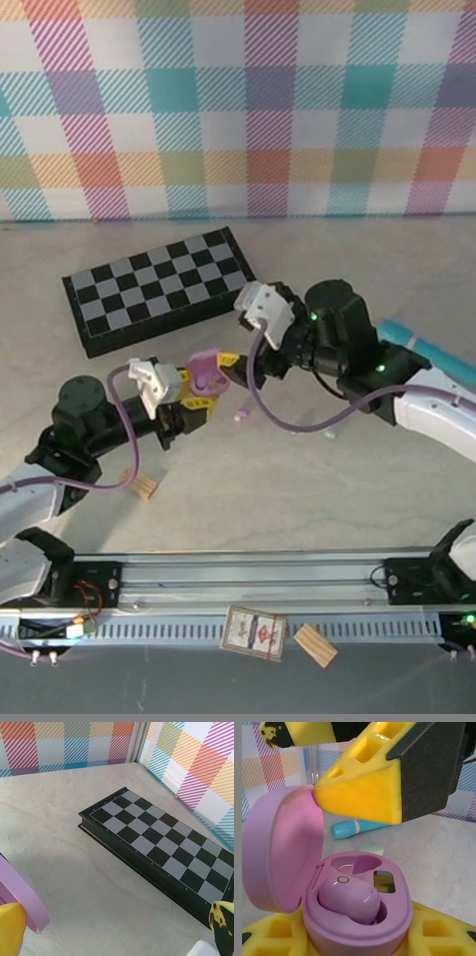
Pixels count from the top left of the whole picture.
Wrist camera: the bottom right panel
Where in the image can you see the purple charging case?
(281, 863)

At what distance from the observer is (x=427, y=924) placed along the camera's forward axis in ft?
0.217

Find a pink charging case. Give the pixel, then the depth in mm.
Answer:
(398,914), 60 mm

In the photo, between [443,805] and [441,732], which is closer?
[441,732]

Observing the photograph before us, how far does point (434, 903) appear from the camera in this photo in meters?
0.334

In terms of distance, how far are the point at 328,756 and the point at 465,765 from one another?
1.741 ft

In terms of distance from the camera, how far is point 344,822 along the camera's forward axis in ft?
1.632

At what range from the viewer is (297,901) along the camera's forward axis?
66 millimetres

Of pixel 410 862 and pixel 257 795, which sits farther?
pixel 257 795

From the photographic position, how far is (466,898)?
0.346 m

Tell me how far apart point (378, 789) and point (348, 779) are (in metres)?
0.012

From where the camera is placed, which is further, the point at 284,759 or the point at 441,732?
the point at 284,759

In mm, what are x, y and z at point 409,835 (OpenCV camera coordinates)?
(140, -9, 532)

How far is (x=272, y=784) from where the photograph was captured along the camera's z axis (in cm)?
68.6

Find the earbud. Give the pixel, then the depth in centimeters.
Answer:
(348, 900), 5.8 centimeters

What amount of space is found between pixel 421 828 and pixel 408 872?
218 millimetres

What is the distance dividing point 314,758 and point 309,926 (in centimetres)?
86.7

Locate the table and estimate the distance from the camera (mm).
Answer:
(447, 863), 430 mm

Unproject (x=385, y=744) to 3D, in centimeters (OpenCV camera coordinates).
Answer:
(0.9, -3.4, 6.9)

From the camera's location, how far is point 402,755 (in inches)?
2.45

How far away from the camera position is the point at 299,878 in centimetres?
7.9
